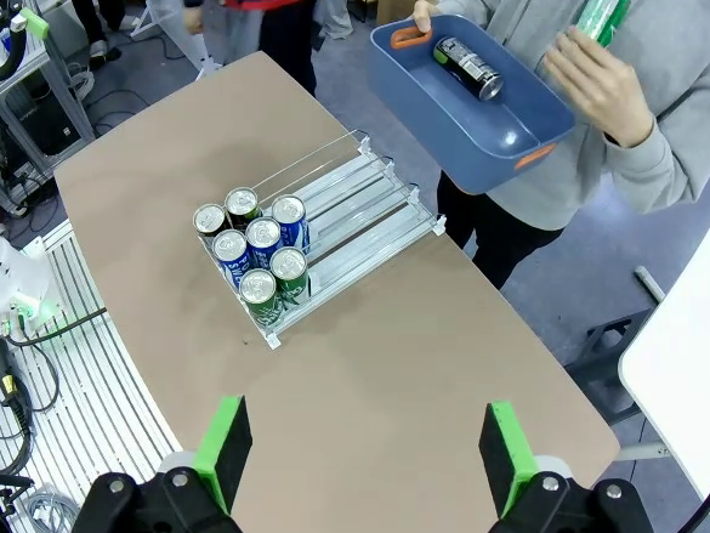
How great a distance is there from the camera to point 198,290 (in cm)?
73.6

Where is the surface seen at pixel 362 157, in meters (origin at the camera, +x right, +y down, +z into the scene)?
(0.014, -0.219, 0.856)

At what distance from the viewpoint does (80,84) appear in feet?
6.733

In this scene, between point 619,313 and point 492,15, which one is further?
point 619,313

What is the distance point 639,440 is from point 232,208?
186.6 cm

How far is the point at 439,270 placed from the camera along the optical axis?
30.25 inches

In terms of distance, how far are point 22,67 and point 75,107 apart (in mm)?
363

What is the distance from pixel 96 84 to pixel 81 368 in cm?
207.6

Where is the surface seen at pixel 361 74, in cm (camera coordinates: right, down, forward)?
(3.1, -101.3, 215.9)

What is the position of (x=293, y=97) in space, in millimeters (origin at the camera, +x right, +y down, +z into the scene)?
(-139, -381, 930)

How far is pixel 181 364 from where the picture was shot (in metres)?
0.681

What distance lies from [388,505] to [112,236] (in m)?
0.707

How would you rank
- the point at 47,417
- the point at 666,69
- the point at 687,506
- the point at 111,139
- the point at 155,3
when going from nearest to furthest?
the point at 666,69
the point at 47,417
the point at 111,139
the point at 687,506
the point at 155,3

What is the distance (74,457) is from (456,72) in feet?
3.366

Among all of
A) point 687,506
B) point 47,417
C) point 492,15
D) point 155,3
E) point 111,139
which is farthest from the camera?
point 155,3

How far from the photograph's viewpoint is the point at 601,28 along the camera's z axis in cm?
43.8

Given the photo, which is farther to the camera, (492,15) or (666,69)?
(492,15)

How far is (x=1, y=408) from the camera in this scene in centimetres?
73.0

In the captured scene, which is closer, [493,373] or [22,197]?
[493,373]

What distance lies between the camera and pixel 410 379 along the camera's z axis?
0.688 meters

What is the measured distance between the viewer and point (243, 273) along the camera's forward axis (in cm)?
66.3

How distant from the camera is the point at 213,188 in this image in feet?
2.698

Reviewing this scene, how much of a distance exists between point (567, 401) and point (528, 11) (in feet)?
2.127
